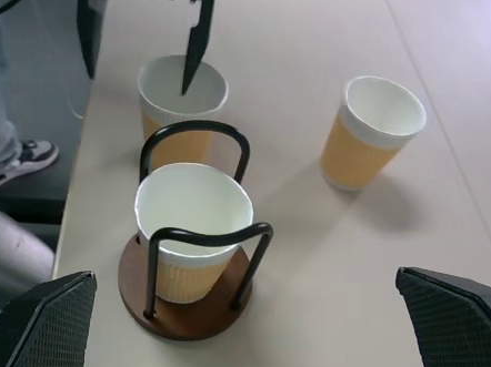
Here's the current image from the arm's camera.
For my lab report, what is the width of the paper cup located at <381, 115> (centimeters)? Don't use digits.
Six centimetres.
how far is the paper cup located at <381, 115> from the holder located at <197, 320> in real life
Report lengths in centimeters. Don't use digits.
Twenty-six centimetres.
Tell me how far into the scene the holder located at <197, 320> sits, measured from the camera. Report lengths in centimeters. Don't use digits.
Thirty-two centimetres.
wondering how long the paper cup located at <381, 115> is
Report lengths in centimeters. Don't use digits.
Ten centimetres.
